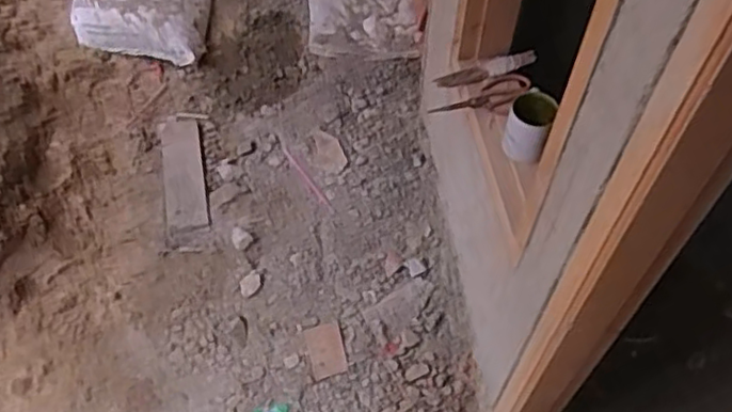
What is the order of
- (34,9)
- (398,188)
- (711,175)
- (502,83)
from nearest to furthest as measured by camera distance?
(711,175) < (502,83) < (398,188) < (34,9)

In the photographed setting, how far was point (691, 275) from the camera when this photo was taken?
1.821m

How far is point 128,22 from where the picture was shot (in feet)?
6.972

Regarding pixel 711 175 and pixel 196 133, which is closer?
pixel 711 175

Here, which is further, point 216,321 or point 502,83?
point 216,321

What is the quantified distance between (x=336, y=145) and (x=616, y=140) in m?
1.262

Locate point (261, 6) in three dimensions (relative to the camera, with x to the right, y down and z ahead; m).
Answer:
(-0.327, -0.626, 2.246)

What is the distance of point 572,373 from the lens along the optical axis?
1.217 m

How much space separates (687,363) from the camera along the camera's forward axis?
163.4 centimetres

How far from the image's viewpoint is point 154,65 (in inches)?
85.02

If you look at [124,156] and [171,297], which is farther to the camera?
[124,156]

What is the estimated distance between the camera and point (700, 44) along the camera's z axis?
1.995ft

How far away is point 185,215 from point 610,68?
131.6 cm

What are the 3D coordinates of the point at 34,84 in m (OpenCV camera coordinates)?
(-0.948, -0.347, 2.043)

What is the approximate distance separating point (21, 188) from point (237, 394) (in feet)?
2.468

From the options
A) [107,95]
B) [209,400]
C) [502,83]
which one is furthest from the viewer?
[107,95]

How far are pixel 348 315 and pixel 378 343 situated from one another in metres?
0.098

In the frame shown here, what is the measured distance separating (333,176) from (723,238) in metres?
1.102

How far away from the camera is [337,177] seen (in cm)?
192.3

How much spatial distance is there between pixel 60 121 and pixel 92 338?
0.681 m

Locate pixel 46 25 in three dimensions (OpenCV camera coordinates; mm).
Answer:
(-1006, -570, 2248)

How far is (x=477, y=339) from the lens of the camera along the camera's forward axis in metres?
1.651

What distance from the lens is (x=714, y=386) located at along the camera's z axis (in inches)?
63.64
